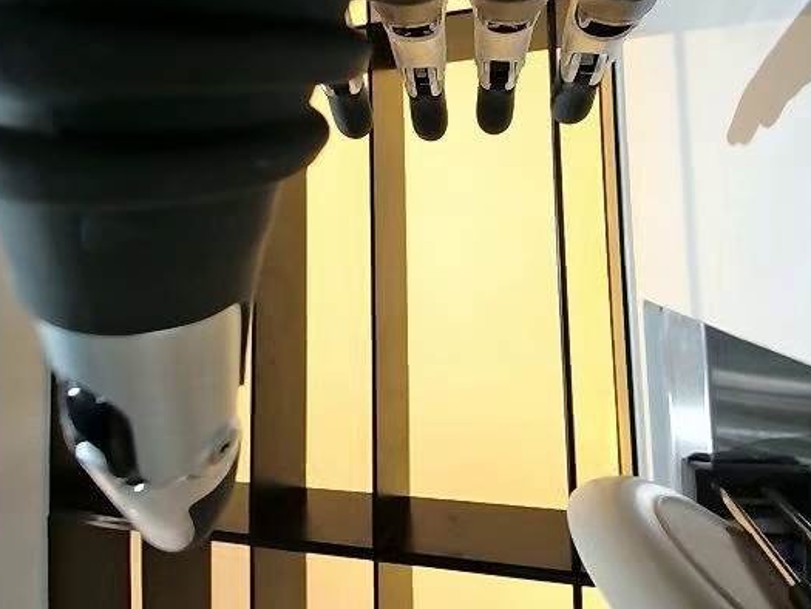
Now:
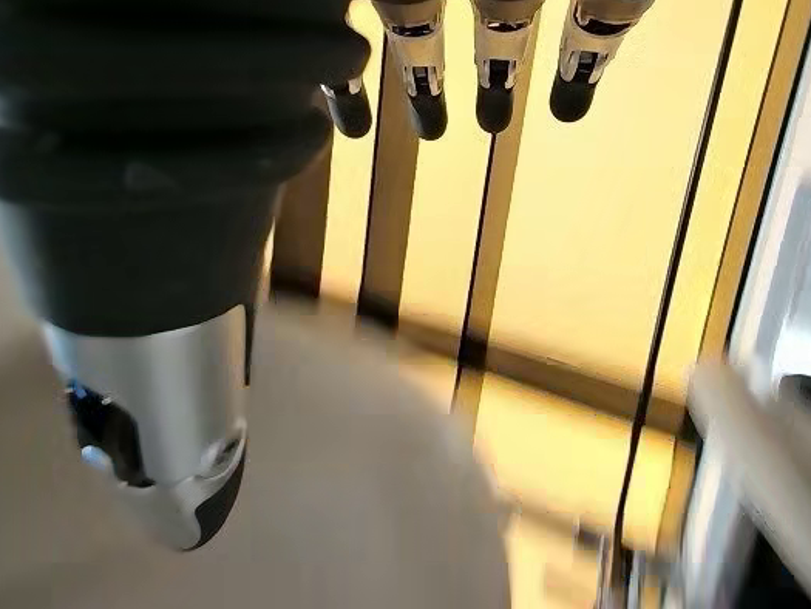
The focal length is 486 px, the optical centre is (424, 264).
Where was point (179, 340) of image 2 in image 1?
on the gripper
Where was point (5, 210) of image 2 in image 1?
on the gripper
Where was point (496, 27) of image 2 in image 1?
on the gripper
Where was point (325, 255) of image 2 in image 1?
hidden
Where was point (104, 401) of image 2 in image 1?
on the gripper
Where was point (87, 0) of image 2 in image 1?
on the gripper
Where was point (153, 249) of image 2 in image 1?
on the gripper
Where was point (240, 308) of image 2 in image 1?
on the gripper
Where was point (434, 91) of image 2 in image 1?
on the gripper
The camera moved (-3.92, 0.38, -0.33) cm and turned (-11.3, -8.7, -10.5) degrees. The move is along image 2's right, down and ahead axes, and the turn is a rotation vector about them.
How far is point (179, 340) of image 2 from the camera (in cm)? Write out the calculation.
Same point in image 1: it moves with the camera, so can't triangulate
Depth: about 6.2 cm
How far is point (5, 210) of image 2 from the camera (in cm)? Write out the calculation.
Same point in image 1: it moves with the camera, so can't triangulate
Depth: about 5.0 cm
